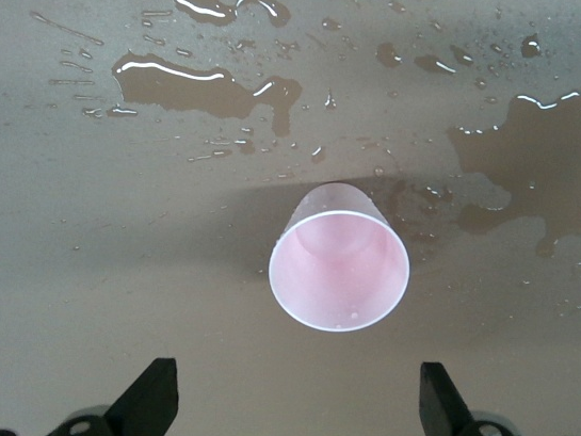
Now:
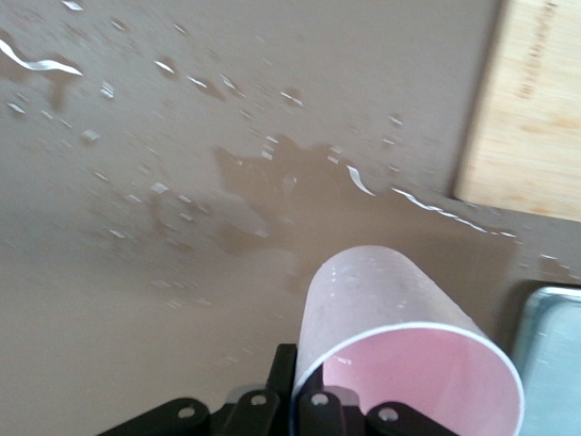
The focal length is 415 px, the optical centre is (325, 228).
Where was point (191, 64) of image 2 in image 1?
[411, 44]
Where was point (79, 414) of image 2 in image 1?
[349, 403]
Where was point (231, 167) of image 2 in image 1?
[468, 145]
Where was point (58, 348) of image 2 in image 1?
[322, 353]
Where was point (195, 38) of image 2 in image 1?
[412, 13]
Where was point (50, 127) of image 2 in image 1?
[280, 153]
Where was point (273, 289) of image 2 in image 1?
[522, 258]
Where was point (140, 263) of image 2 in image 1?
hidden
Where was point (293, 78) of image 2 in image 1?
[528, 23]
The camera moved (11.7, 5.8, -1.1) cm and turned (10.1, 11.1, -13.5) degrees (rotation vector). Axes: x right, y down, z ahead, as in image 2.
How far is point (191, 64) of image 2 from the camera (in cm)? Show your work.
In image 1: (411, 44)
Lens distortion: small
Corrected for the turn = (411, 44) rotated by (-10.1, -11.1, 13.5) degrees = (356, 143)
Shift in x = 356 - 191 = 165 px
Pixels from centre = 356 - 325 = 31 px
Depth = (focal length * move right - pixels from centre * move ahead) / shift = (415 * 11.7 - 31 * (-1.1)) / 165 = (4855.5 - (-34.1)) / 165 = 4889.6 / 165 = 29.6 cm
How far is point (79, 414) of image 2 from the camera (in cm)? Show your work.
In image 1: (349, 403)
Lens distortion: small
Corrected for the turn = (349, 403) rotated by (-10.1, -11.1, 13.5) degrees = (211, 492)
Shift in x = 211 - 79 = 132 px
Pixels from centre = 211 - 325 = -114 px
Depth = (focal length * move right - pixels from centre * move ahead) / shift = (415 * 11.7 - (-114) * (-1.1)) / 132 = (4855.5 - 125.4) / 132 = 4730.1 / 132 = 35.8 cm
